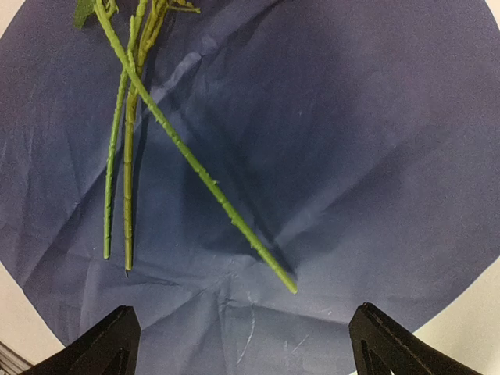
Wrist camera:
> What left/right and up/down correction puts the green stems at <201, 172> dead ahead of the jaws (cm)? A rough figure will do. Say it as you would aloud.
three centimetres left, two centimetres up
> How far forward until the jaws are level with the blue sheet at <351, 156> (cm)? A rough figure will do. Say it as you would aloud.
nine centimetres
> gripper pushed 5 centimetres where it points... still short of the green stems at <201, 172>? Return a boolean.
true
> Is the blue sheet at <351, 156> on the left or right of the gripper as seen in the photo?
right
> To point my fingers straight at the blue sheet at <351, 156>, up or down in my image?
up
